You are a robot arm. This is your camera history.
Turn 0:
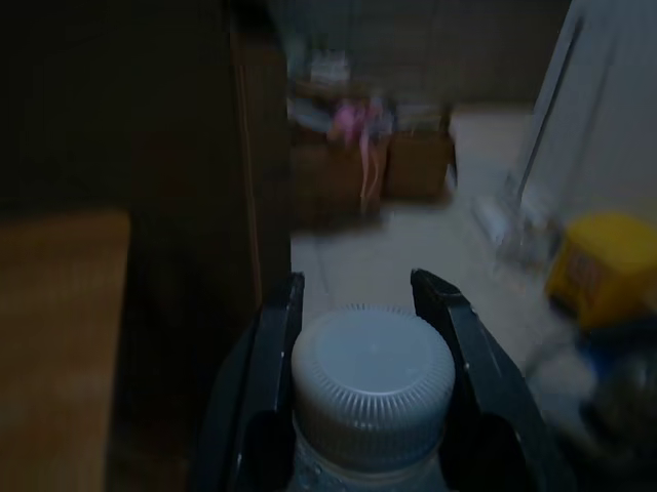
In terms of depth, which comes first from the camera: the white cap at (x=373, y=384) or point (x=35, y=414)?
the white cap at (x=373, y=384)
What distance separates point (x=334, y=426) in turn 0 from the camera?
6.4 cm
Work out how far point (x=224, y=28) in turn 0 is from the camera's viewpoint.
42.3 cm
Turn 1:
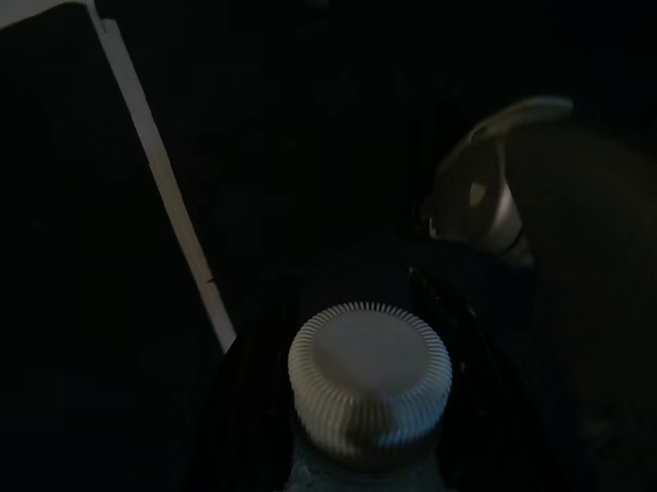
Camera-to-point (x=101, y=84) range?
56.4 cm
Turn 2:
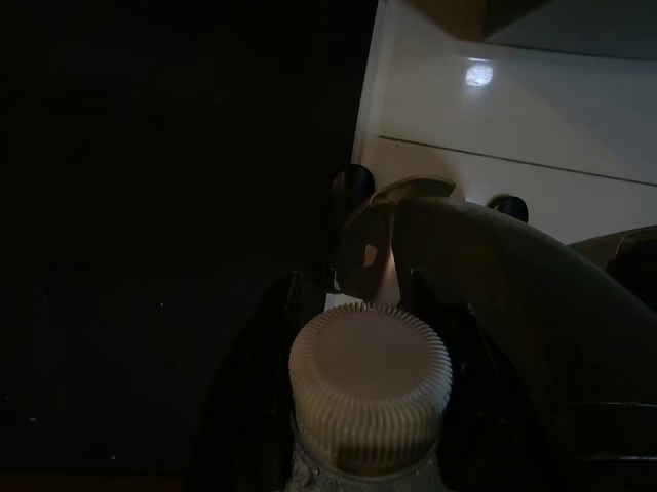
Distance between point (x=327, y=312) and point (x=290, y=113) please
54.1 cm
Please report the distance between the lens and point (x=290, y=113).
58.3 cm
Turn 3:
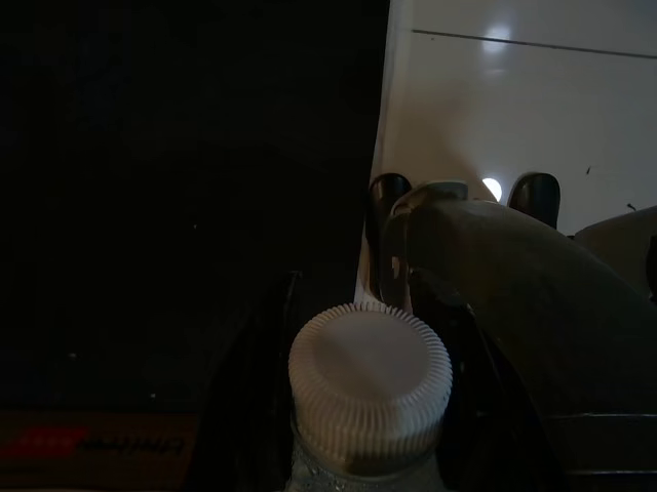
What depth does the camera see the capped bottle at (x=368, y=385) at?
6.7 cm
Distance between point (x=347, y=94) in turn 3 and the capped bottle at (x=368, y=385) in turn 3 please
56.2 cm
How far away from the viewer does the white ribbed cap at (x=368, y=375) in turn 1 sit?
6.7 cm
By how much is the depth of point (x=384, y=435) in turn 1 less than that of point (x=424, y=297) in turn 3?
3.1 cm
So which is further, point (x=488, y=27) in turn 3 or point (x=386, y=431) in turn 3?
point (x=488, y=27) in turn 3
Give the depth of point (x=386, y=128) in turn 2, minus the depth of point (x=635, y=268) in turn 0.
-21.5 cm
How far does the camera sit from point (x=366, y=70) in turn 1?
55.8 cm
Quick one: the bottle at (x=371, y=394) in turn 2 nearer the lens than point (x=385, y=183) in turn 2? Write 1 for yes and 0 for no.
1
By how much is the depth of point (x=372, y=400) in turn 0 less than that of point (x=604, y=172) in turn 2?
56.9 cm
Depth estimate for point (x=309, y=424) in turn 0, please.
6.7 cm
